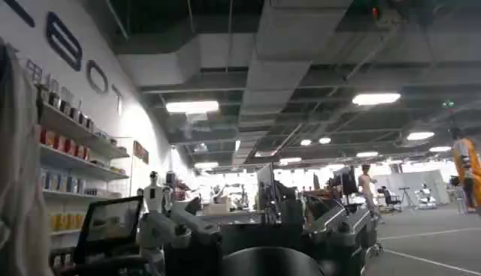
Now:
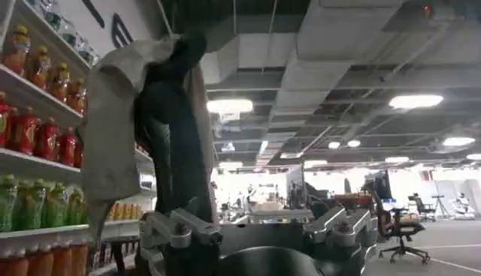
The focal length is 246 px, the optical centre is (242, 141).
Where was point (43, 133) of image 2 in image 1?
out of view
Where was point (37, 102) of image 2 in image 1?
out of view
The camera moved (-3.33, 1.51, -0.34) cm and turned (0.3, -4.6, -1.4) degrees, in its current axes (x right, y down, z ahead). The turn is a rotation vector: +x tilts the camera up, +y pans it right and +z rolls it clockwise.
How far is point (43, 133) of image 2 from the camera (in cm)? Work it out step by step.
Match in image 1: out of view, so can't triangulate
Estimated depth ≈ 88.8 cm
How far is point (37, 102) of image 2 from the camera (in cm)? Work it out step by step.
Match in image 1: out of view, so can't triangulate
Estimated depth ≈ 88.0 cm
